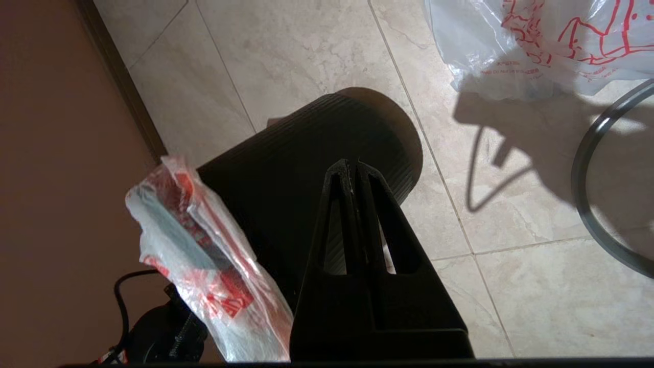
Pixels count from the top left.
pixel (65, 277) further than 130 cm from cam no
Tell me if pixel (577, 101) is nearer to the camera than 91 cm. yes
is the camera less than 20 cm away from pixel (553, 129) no
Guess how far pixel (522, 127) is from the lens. Roughly 41.3 cm from the viewpoint.
